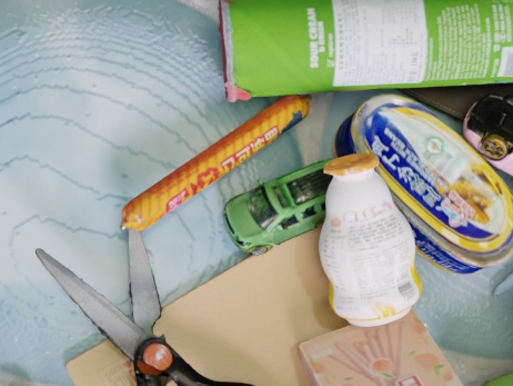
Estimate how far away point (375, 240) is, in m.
0.636
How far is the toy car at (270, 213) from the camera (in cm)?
69.0
